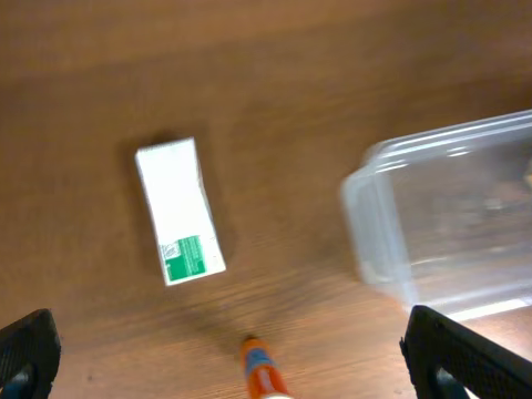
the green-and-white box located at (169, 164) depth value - 31.5 centimeters.
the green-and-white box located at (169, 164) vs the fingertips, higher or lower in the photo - Higher.
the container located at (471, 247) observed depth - 34.9 centimeters.
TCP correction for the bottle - Right 1.9 centimeters / down 17.0 centimeters.
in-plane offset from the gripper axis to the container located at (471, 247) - Right 23.2 centimeters / down 12.3 centimeters.
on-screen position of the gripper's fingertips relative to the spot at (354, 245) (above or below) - Below.
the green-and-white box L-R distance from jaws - Left 5.7 centimeters.
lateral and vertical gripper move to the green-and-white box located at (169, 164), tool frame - Left 5.7 centimeters / down 3.9 centimeters.
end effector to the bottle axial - 13.5 centimeters.
